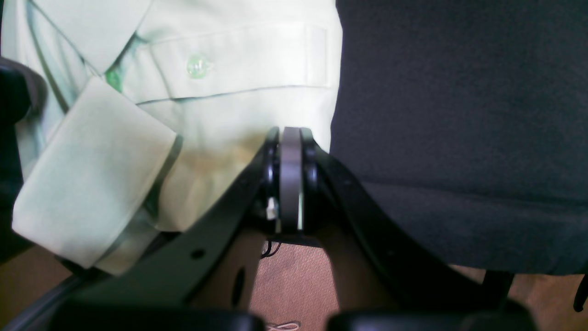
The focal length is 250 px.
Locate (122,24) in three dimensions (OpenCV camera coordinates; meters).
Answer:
(-0.103, -0.084, 0.149)

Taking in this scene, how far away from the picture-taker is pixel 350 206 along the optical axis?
72 millimetres

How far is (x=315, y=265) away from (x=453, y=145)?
925 mm

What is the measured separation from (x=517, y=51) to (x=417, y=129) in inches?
3.13

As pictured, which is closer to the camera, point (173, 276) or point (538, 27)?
point (173, 276)

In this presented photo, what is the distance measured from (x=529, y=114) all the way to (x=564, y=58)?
0.133 feet

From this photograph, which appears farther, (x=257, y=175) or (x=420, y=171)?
(x=420, y=171)

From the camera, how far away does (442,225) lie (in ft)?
0.619

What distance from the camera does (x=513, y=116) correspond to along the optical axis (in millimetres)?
172

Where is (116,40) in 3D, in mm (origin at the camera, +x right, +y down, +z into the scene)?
(-108, -75, 150)

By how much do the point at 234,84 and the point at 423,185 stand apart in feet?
0.482

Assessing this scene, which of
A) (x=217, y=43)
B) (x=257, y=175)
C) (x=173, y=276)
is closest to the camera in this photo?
(x=173, y=276)

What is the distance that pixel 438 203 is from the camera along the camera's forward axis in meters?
0.185

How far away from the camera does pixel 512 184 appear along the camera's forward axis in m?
0.182

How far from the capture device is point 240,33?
147mm

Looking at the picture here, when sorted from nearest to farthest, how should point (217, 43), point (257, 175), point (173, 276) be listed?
point (173, 276) < point (257, 175) < point (217, 43)

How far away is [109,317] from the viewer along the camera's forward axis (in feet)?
0.124

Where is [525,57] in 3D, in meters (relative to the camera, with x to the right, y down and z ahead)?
(0.152, -0.071, 0.163)

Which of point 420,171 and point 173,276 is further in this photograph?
point 420,171

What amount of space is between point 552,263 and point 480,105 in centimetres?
14.3

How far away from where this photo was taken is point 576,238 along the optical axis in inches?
7.50

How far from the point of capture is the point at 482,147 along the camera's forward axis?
17.6 centimetres

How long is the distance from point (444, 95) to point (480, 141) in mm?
42
